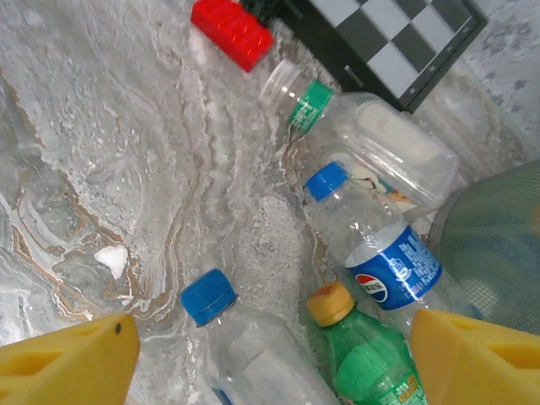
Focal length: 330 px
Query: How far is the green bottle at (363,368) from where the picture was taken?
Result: 20.6 centimeters
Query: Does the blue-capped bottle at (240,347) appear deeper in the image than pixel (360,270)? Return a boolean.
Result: false
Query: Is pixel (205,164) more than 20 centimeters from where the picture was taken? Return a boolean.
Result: true
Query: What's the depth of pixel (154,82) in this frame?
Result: 25.1 centimeters
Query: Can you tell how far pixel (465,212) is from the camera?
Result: 28.4 centimeters
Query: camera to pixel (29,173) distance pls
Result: 20.9 centimeters
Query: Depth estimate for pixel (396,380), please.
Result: 20.0 centimeters
